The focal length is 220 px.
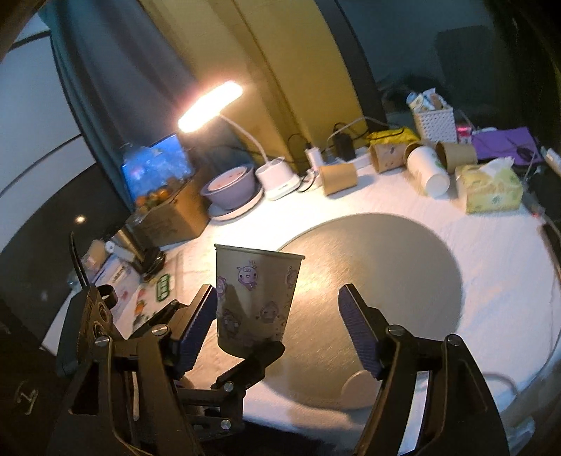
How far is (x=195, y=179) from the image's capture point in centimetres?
61.2

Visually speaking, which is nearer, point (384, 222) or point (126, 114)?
point (384, 222)

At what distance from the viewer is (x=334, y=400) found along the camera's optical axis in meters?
0.16

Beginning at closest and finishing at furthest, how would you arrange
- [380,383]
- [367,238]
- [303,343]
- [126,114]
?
[380,383] → [303,343] → [367,238] → [126,114]

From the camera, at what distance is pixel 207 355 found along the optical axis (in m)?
0.27

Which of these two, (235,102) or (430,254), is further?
(235,102)

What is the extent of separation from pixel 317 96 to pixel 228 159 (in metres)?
0.33

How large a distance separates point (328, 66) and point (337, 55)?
0.04 m

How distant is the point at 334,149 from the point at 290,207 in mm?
205

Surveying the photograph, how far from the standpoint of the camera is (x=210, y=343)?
28.8 cm

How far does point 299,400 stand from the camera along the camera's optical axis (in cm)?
17.9

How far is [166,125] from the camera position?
594mm

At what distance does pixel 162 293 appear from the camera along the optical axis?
435 mm

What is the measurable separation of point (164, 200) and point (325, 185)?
0.43 m

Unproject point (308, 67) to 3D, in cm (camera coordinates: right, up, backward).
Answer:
(7.5, 40.7, -42.2)

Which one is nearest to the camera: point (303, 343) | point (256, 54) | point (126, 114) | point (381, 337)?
point (381, 337)

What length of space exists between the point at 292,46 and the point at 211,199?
0.47m

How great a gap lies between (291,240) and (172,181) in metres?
0.42

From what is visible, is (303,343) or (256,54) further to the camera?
(256,54)

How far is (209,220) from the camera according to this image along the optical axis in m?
0.63

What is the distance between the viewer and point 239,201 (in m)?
0.58

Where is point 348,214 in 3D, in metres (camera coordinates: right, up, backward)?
(0.136, 0.031, -0.398)

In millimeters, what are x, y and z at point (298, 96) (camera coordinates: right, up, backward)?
(52, 343, -477)
